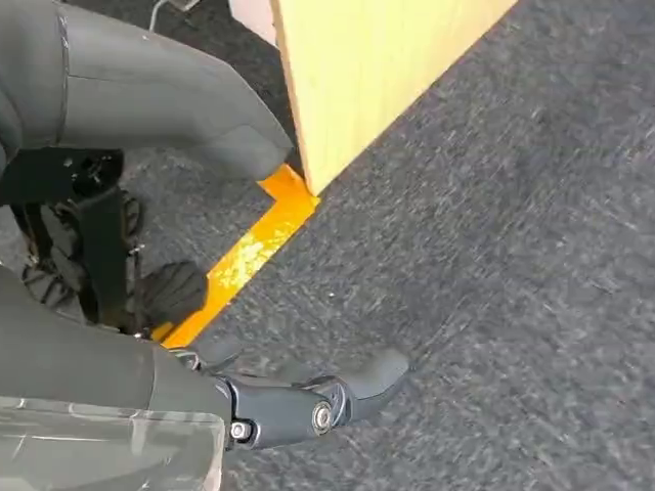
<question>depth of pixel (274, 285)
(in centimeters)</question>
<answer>I'd say 72.8 centimeters.</answer>
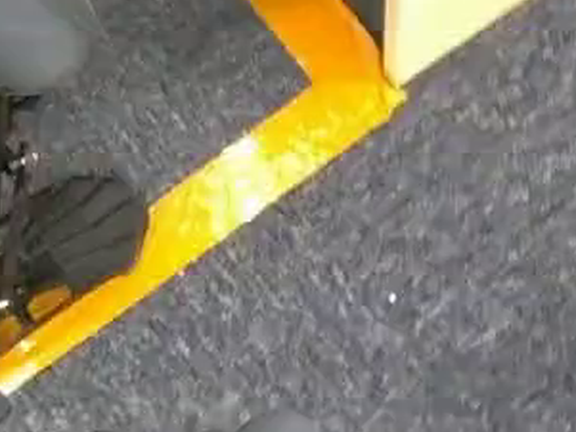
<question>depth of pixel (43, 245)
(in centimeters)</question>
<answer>I'd say 68.5 centimeters.</answer>
